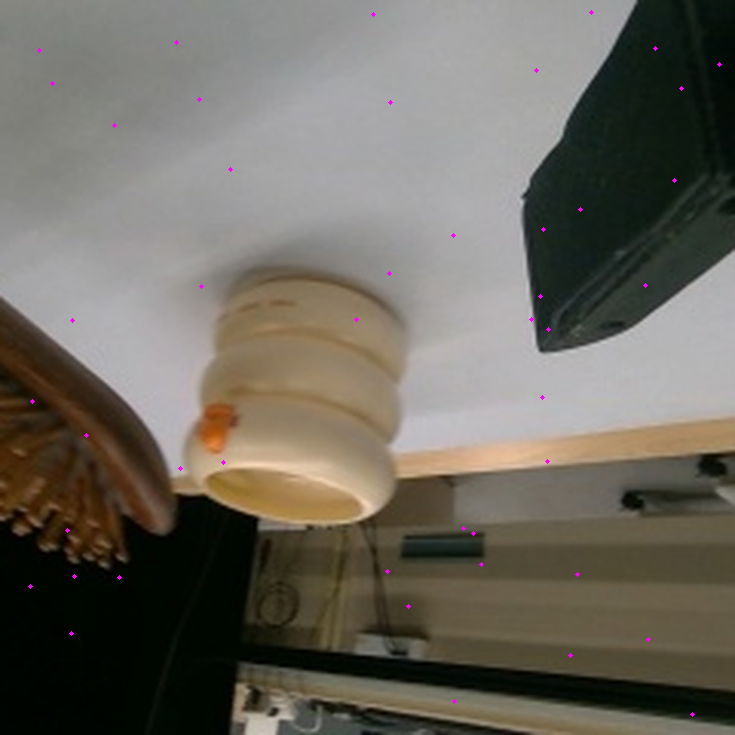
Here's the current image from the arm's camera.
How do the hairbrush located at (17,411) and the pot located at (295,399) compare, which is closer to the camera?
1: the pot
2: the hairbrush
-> 2
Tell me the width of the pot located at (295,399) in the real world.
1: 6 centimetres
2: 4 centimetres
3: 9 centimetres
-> 3
